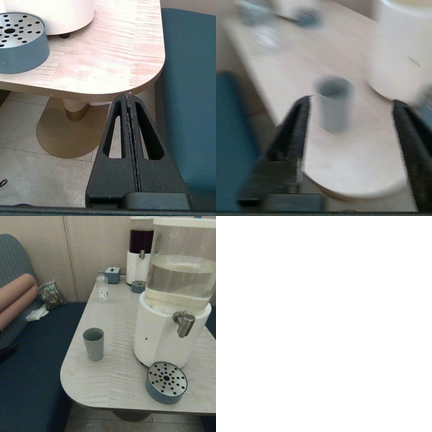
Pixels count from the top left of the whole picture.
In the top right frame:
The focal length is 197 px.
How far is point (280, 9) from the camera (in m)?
1.052
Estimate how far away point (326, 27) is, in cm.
95.3
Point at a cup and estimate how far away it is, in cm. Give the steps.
Position in the image: (333, 103)
Opposite edges: (319, 107), (349, 102)
Size in the image = √((349 - 319)² + (107 - 102)²) = 30 px
Actual size ≈ 6.7 cm
Depth = focal length × actual size / size in the image = 197 × 6.7 / 30 = 44.0 cm
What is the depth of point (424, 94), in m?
0.501
